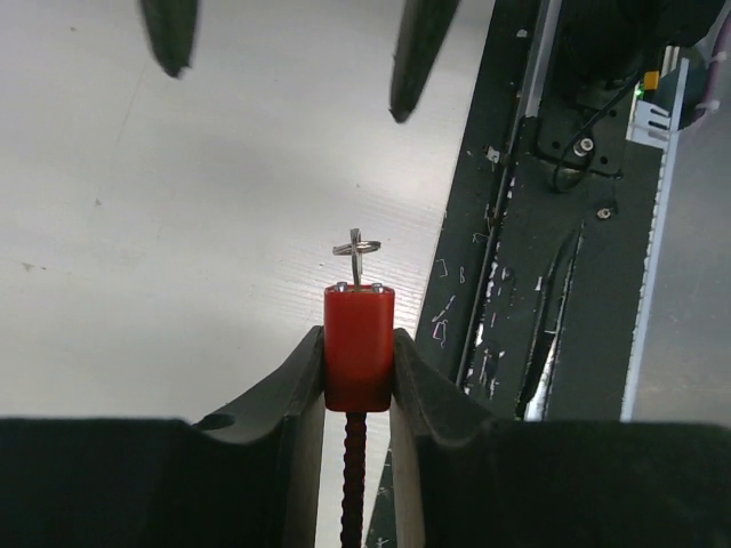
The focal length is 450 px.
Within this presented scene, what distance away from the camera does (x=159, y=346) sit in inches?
11.77

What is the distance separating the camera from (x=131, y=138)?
0.312 m

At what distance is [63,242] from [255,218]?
0.130 metres

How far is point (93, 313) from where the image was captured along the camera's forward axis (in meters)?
0.296

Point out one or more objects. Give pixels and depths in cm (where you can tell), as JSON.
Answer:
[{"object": "key", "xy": [355, 254]}, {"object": "red lock", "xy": [358, 371], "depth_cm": 11.0}]

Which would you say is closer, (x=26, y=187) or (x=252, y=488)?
(x=252, y=488)

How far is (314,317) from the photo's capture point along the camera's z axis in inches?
12.32

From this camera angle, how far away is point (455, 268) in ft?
1.132

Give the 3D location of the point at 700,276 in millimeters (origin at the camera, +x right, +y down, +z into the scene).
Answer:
(263, -3, 346)

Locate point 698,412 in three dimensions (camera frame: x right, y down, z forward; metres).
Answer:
(0.251, 0.101, 0.333)

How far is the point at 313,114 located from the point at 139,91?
0.410 feet

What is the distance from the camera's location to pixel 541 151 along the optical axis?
0.336m

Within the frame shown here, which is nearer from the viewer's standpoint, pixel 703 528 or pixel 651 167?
pixel 703 528

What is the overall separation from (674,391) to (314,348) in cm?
33.3

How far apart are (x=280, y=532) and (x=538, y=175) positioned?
0.330 metres

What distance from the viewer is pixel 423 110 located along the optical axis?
0.339 meters

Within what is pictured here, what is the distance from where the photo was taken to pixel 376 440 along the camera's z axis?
0.309 m
